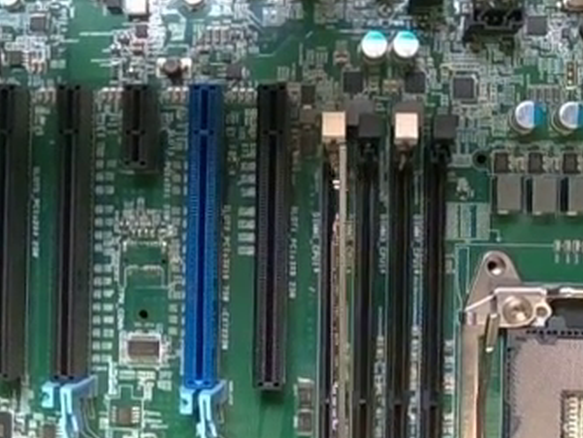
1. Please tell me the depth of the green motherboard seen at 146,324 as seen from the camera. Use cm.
21.4 cm
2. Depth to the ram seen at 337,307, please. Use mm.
209 mm
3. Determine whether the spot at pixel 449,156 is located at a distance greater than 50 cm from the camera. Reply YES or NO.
NO
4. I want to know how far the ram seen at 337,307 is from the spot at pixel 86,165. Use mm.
89 mm
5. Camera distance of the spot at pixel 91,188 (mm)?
216 mm
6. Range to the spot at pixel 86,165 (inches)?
8.4 in
